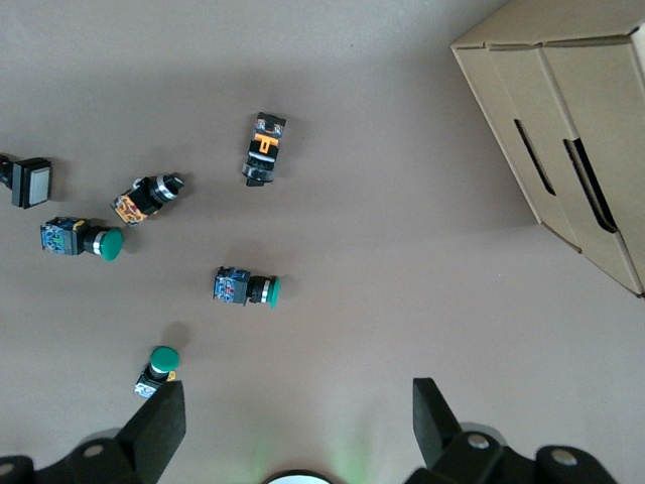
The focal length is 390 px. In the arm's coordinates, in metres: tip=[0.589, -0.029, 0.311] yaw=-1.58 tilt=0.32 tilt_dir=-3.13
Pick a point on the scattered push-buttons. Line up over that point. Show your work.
Scattered push-buttons: pixel (248, 288)
Where the gripper would land: (310, 179)
Error right in the picture ≈ -0.079 m
Error up in the picture ≈ -0.133 m
Picture right, in the arm's axes = (cos(yaw), sin(yaw)) = (cos(-1.58), sin(-1.58)) = (-0.009, -1.000)
Picture up, in the arm's axes = (-sin(yaw), cos(yaw)) = (1.000, -0.009)
Move = error right × picture right + error up × picture up = -0.079 × (-0.009, -1.000) + (-0.133) × (1.000, -0.009) = (-0.132, 0.080) m
Goal = tip + move = (0.589, -0.029) + (-0.132, 0.080) = (0.457, 0.051) m
Distance to move = √((-0.132)² + 0.080²) = 0.154 m
Lined up to begin with (within 0.02 m)? 0.154 ≥ 0.02, so no
